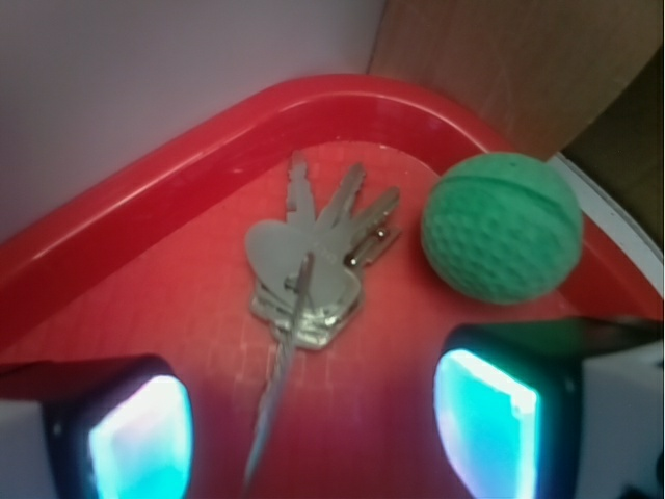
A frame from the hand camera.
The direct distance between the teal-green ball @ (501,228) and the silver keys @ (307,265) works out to 0.05 m.
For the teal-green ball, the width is 0.04 m.
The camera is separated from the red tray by 0.10 m.
